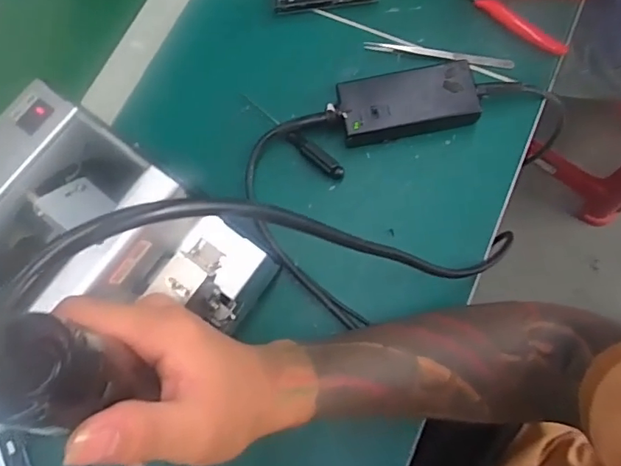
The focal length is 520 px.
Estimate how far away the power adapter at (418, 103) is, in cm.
45.2
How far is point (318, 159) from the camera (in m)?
0.445
